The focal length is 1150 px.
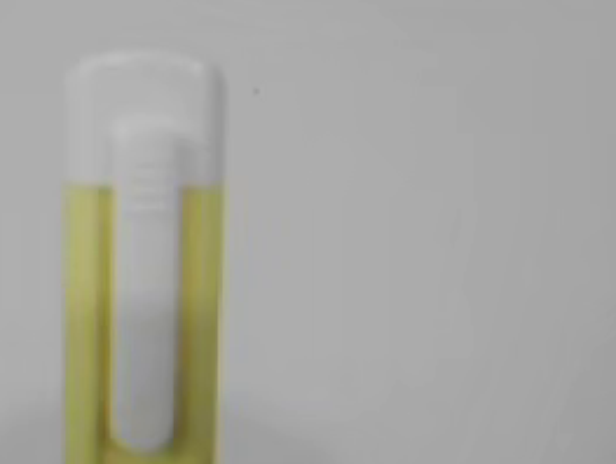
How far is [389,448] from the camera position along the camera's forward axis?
12.45 inches

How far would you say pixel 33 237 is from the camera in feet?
1.258

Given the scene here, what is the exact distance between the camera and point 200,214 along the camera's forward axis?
0.107 metres

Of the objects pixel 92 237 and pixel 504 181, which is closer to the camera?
pixel 92 237

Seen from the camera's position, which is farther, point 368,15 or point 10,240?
point 368,15

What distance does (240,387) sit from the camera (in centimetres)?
33.4

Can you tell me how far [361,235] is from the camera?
374mm

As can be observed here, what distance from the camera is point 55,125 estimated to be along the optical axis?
427mm

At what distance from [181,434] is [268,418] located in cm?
22.4

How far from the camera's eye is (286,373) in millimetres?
336

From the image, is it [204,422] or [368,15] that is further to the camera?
[368,15]

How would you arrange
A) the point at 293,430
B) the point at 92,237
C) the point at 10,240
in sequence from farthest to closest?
1. the point at 10,240
2. the point at 293,430
3. the point at 92,237

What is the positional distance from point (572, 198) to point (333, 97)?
0.310 feet

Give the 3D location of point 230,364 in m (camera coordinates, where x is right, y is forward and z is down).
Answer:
(-0.023, 0.340, 0.039)

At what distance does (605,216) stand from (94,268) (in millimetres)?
289

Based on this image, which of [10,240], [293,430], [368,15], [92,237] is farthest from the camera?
[368,15]

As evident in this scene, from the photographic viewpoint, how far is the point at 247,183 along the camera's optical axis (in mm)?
396

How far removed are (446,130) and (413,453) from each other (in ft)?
0.440

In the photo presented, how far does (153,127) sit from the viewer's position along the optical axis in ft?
0.347

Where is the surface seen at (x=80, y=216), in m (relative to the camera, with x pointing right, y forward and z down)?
(-0.021, 0.107, -0.002)

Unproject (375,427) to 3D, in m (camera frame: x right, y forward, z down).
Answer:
(0.019, 0.321, 0.054)

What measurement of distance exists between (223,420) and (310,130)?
0.420 feet

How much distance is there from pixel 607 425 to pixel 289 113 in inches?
6.44
